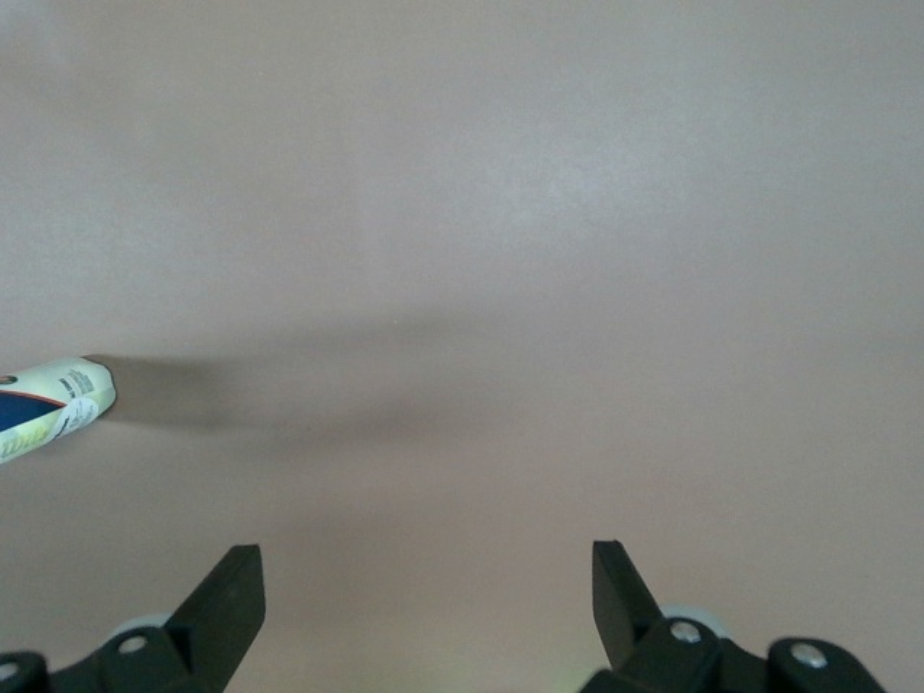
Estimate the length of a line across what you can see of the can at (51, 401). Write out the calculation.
Actual span ≈ 7.0 cm
Edge pixels: (41, 366), (61, 437)
Span in pixels = √((61 - 41)² + (437 - 366)²) = 74 px
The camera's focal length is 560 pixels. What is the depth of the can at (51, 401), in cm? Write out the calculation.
Distance = focal length · actual span / span in pixels = 560 · 7.0 / 74 = 53.0 cm
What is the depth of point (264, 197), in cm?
57.4
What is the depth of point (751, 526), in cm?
63.2
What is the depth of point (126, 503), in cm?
64.1
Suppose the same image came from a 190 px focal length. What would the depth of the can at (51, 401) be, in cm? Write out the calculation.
Distance = focal length · actual span / span in pixels = 190 · 7.0 / 74 = 18.0 cm
